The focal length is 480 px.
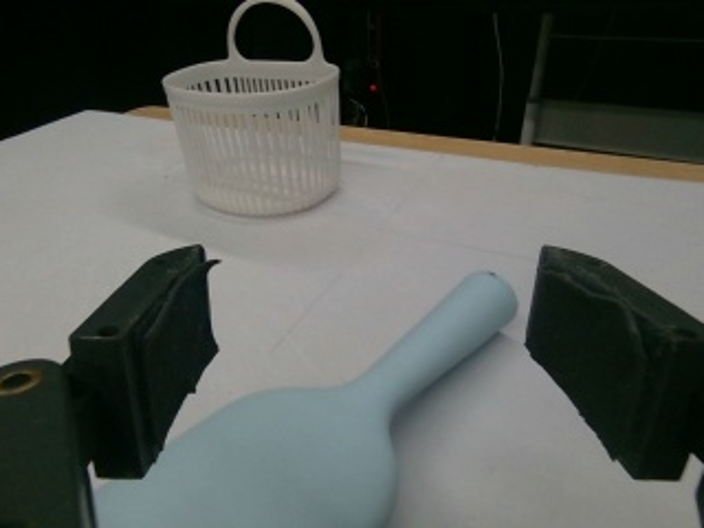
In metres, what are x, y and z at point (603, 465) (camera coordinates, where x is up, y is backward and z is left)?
(-0.076, -0.182, -0.094)

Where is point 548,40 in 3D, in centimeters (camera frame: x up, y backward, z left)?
(66.3, -143.8, -58.3)

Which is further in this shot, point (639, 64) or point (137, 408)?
point (639, 64)

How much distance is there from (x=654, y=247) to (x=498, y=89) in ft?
4.627

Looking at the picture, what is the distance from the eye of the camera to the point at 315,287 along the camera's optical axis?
11.14 inches

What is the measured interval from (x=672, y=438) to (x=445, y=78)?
1736 millimetres

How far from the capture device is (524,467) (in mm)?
183

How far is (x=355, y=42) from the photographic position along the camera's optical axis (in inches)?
72.50

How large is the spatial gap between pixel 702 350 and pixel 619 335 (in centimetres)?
1.1

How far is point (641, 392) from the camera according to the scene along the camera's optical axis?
0.074 meters

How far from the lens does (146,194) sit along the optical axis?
40.4cm

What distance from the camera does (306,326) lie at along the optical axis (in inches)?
9.98

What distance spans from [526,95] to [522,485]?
1.556m

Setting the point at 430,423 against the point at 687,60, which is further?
the point at 687,60

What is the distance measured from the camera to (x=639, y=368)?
7.5 cm

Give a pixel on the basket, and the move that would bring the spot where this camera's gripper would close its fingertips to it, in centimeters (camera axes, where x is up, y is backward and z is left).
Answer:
(254, 133), offset (9.5, -20.1, 6.9)

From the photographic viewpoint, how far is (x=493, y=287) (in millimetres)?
229

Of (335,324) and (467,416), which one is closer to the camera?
(467,416)

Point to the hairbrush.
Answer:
(350, 430)
